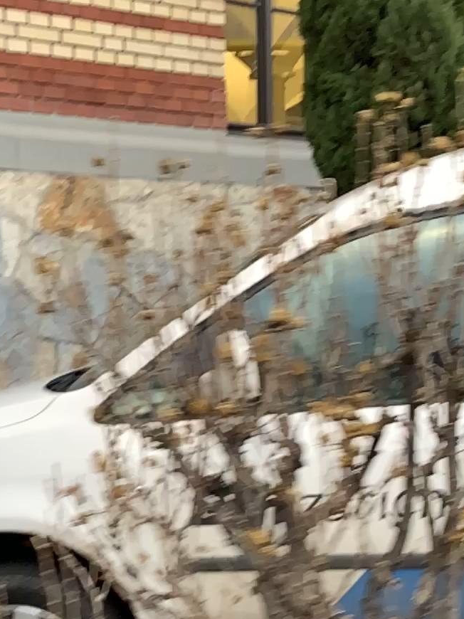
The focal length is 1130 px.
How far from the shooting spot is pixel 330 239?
1506 millimetres

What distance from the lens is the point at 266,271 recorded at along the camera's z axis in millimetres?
1434

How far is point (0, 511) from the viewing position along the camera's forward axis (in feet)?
9.94

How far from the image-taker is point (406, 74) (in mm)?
5068

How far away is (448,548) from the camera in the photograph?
141 cm

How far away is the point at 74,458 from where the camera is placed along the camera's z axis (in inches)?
117
